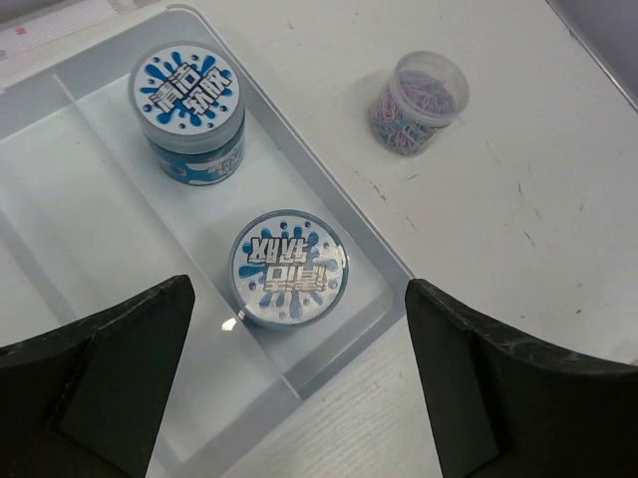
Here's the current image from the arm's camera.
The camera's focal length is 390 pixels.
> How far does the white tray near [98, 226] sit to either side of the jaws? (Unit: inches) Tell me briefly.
Maybe 5.5 inches left.
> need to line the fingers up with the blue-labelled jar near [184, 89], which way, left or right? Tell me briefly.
Should be left.
